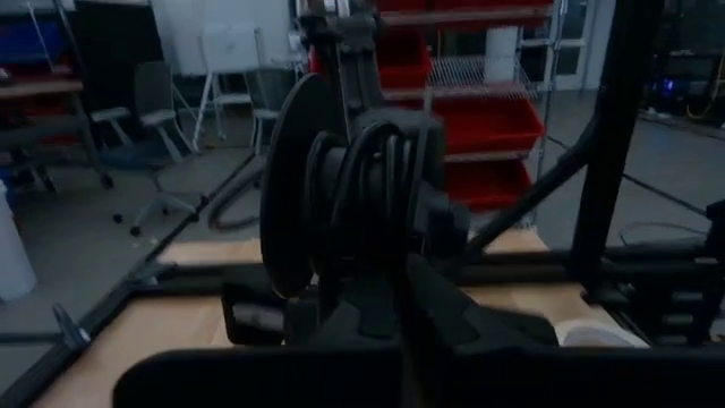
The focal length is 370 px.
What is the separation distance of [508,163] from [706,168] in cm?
259.1

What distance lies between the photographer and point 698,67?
14.163ft

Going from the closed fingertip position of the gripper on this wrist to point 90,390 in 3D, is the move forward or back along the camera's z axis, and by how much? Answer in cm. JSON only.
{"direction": "forward", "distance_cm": 32.5}

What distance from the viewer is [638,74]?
443 millimetres

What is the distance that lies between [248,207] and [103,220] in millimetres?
1106

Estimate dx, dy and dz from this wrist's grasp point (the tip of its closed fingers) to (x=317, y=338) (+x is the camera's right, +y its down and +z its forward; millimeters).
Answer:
(-18, 2, -50)

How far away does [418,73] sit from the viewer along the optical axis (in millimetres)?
1716

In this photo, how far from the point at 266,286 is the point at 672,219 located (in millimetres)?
3044

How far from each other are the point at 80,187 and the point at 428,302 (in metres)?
4.498

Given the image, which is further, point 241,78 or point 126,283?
point 241,78

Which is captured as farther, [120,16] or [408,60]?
[120,16]

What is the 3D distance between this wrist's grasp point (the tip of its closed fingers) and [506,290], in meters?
0.522

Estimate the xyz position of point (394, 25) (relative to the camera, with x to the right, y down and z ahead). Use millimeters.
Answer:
(146, -877, 1762)

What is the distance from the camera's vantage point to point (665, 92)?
15.265 ft

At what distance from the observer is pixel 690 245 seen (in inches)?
24.06

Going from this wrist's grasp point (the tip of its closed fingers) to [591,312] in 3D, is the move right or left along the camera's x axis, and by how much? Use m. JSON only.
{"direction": "right", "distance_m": 0.314}

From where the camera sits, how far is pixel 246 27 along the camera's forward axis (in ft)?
13.672

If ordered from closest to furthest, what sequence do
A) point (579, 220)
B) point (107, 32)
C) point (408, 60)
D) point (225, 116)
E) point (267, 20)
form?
point (579, 220), point (408, 60), point (107, 32), point (267, 20), point (225, 116)

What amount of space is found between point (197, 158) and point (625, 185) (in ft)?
14.098

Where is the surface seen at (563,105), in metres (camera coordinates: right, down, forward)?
(2.746, -1.394, 5.017)

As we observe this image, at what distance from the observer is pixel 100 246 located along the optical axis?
244.3 centimetres

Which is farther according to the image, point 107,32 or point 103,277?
point 107,32

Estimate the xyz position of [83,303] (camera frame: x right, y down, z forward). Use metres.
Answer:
(-1.465, 0.501, 1.886)

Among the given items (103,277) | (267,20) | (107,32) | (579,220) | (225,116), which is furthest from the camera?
(225,116)

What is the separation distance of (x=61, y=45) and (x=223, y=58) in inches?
59.76

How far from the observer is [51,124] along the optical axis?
300.2 cm

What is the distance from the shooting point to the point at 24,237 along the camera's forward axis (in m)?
2.608
